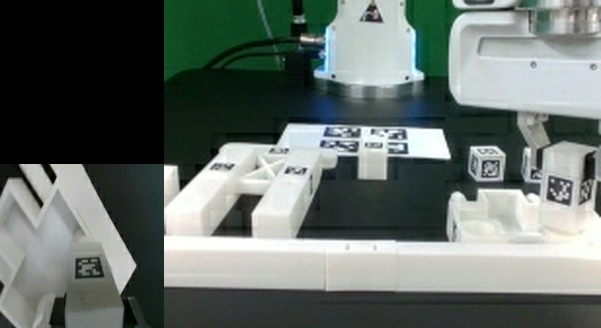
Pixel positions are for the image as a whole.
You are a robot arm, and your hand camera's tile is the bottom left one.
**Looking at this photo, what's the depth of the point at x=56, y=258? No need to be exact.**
Roughly 15 cm

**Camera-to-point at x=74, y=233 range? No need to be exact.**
Roughly 14 cm

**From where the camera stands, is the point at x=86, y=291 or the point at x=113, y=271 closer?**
The point at x=86, y=291

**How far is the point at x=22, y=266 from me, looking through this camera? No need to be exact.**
Roughly 15 cm

